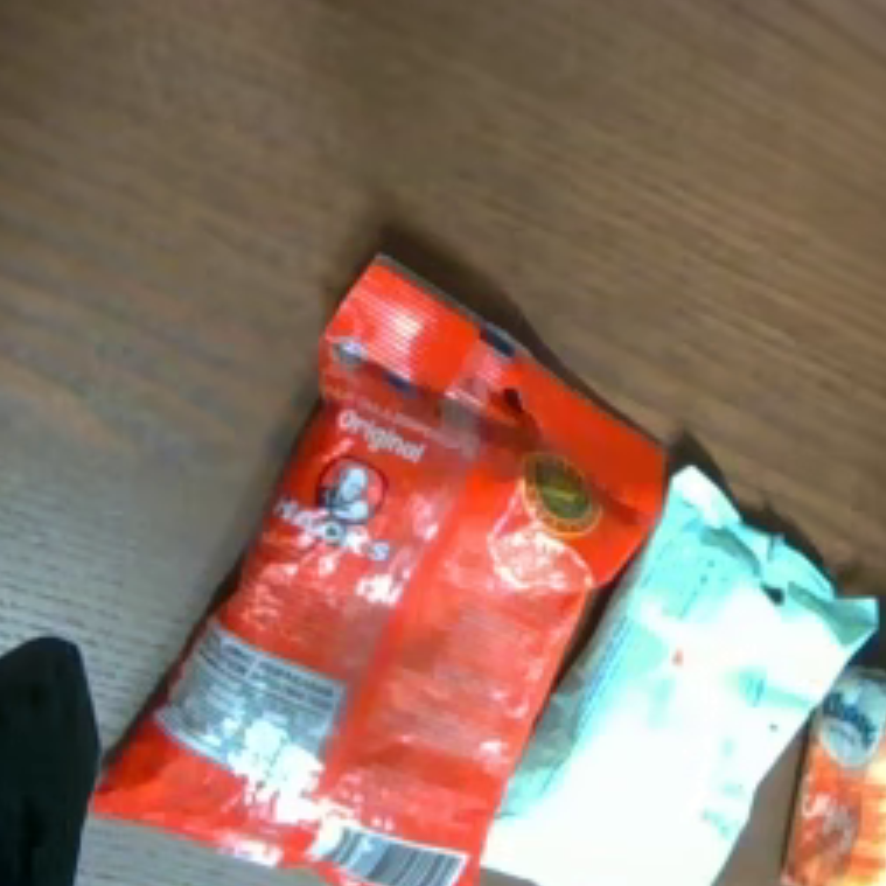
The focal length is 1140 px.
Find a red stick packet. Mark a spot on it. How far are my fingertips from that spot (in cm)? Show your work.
Where the fingertips would meet: pixel (566, 706), depth ≈ 9.5 cm
Red stick packet: pixel (327, 751), depth ≈ 29.7 cm
Ahead = object depth − fingertip depth = 29.7 − 9.5 = 20.2 cm
Right of the fingertips ≈ -6.5 cm
Down from the fingertips ≈ 8.3 cm
Total distance = √(ahead² + right² + down²) = √(20.2² + (-6.5)² + 8.3²) = 22.8 cm
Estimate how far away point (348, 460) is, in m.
0.30
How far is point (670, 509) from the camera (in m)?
0.35
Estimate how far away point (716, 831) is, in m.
0.34
